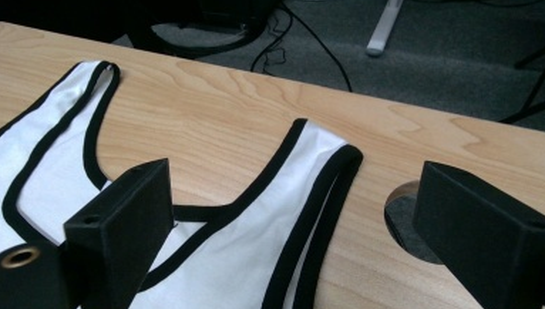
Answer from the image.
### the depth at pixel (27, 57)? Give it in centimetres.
33.2

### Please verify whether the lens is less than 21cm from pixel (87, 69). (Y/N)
N

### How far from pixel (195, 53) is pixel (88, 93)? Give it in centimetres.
130.5

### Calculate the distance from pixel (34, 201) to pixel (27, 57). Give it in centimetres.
21.3

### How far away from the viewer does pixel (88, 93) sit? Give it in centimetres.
26.8

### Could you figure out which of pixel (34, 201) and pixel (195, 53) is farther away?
pixel (195, 53)

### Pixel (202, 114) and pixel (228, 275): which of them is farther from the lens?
pixel (202, 114)

